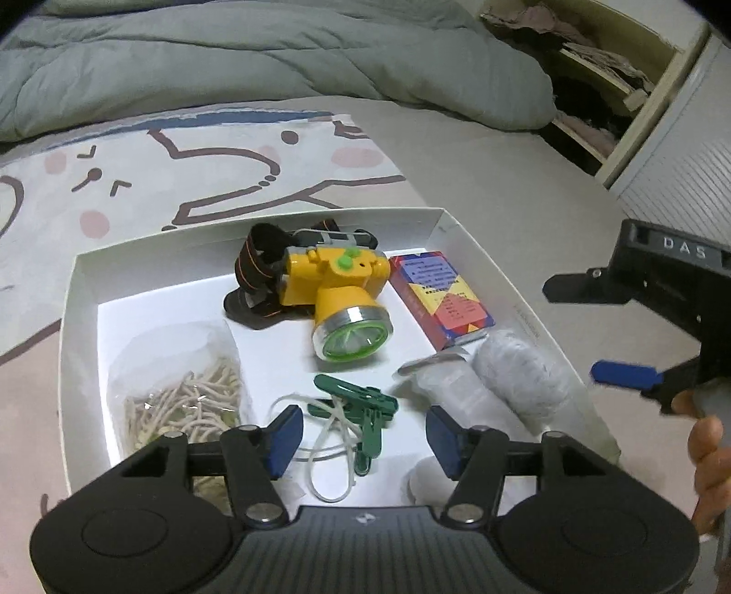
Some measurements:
What distance is point [608, 413] from the camera at? No need to be exact. -> About 30cm
Could you estimate how much farther point [612, 101] is from the camera than point [119, 307]? No need to be exact. -> About 57cm
As seen in the photo, which lies farther from the camera: point [502, 211] or point [333, 170]? -> Point [502, 211]
From the camera, how far is point [497, 293]? No need to be exact. -> About 28cm
From this vantage point, how far off is point [560, 211]? No need to be exact. -> About 57cm
